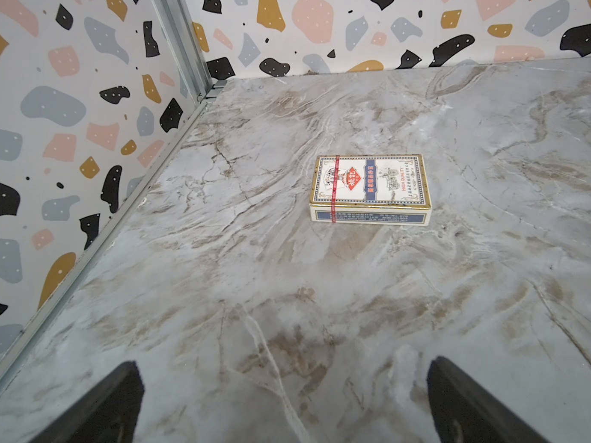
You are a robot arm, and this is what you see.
lateral correction for the storage box located at (364, 188) = right
end effector approach offset of the storage box located at (364, 188) = 14.5 cm
